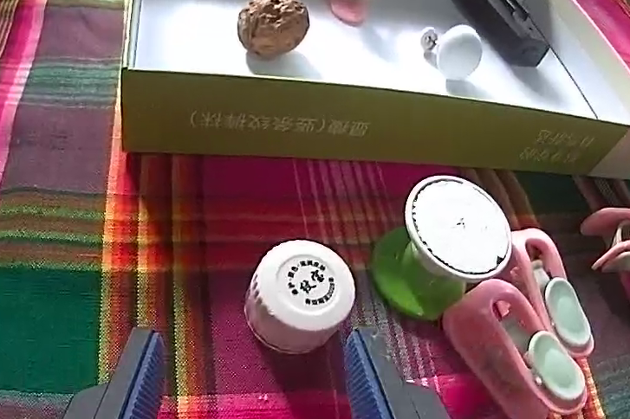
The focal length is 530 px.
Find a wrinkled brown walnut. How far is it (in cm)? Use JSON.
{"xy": [276, 22], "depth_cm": 19.8}
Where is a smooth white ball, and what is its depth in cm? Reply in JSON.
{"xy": [458, 45], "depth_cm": 21.6}
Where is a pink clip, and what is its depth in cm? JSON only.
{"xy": [492, 326], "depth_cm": 13.6}
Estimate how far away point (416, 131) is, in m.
0.178
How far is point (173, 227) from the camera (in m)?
0.161
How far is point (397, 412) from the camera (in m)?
0.086
